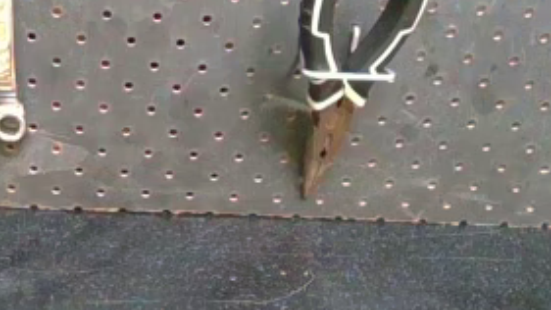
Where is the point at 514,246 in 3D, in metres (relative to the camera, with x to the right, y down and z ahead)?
(0.136, 0.053, 0.413)

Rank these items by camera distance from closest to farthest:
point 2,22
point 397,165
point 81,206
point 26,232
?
point 2,22, point 26,232, point 81,206, point 397,165

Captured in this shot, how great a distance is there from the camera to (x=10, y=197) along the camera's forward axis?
1.158ft

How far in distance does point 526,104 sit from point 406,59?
7.7 centimetres

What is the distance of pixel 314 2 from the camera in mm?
296

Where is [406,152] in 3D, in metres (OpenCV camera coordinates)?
(0.073, -0.002, 0.394)

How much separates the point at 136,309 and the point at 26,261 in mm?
66

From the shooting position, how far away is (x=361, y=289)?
35.3 centimetres

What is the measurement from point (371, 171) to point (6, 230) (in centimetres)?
21.5

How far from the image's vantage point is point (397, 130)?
1.267ft

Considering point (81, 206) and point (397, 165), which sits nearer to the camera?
point (81, 206)

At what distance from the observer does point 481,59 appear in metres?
0.377

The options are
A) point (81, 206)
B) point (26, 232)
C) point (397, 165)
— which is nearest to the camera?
point (26, 232)

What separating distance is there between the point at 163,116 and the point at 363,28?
11.6 centimetres

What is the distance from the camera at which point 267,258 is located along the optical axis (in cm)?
36.1

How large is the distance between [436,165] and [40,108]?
23.2cm

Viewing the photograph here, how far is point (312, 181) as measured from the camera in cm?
38.7

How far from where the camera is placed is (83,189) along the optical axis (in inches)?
14.20

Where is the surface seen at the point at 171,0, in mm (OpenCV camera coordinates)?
(-54, -80, 324)

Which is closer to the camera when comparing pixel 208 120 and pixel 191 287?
pixel 191 287

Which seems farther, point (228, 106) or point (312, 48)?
point (228, 106)

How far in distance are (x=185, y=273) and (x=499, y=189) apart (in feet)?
0.656

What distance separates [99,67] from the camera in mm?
331
